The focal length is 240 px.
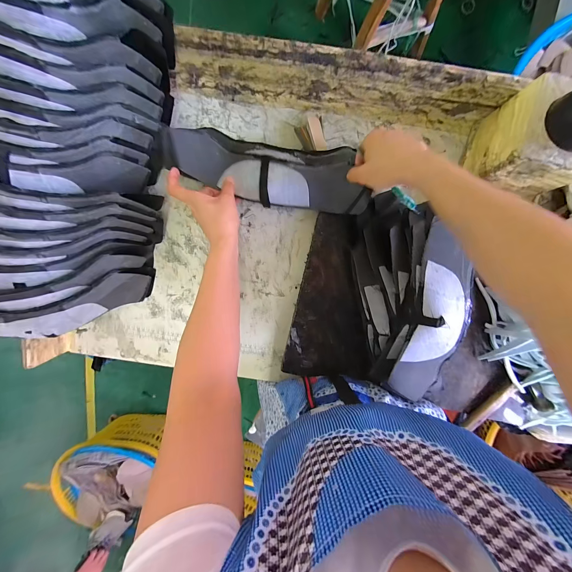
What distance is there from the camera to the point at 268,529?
0.175 metres

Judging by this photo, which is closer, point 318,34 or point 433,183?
point 433,183

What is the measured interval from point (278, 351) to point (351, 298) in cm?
18.1

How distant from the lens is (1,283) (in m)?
0.356

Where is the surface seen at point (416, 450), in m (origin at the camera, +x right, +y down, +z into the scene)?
(0.113, 0.142, 0.210)

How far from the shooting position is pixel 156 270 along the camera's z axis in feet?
1.542

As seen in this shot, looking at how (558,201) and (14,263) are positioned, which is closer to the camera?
(14,263)

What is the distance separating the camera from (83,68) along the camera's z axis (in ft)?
1.078

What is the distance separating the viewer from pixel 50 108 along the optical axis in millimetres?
327

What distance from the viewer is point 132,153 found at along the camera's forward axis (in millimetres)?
377

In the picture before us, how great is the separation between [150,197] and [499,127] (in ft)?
1.764

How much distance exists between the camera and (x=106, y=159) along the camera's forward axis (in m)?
0.369

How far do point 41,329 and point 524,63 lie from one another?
1468 mm

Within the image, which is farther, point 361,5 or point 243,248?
point 361,5

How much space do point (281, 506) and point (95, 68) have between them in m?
0.555

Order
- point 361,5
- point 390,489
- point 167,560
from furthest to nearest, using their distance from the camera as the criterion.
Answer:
point 361,5, point 390,489, point 167,560

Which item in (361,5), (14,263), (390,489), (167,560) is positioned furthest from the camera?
(361,5)

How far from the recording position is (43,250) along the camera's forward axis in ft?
1.173

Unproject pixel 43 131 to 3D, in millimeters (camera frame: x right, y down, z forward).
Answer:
(-329, -209, 329)

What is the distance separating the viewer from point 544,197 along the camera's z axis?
435 mm

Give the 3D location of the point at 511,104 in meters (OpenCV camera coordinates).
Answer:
(0.319, -0.257, 0.345)

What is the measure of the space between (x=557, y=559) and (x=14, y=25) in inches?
27.55

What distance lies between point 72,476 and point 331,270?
1.614 m
